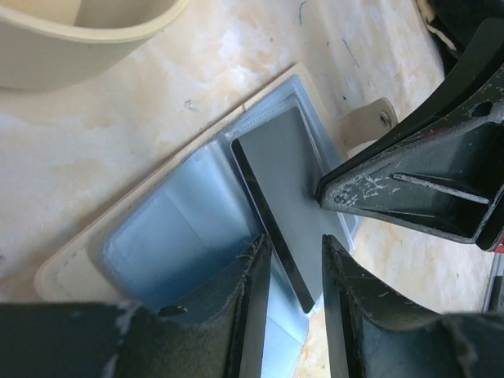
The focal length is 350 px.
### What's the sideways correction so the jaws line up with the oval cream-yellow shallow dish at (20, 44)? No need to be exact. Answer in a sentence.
The side offset from the fingertips to the oval cream-yellow shallow dish at (20, 44) works out to 2 in left.

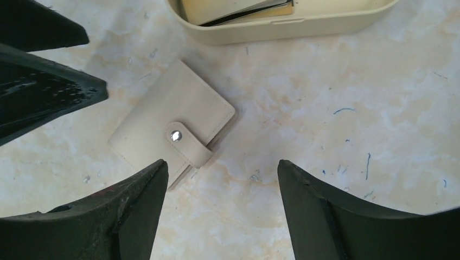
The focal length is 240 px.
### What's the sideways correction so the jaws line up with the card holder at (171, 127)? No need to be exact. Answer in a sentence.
The side offset from the fingertips to the card holder at (171, 127) works out to 2 in left.

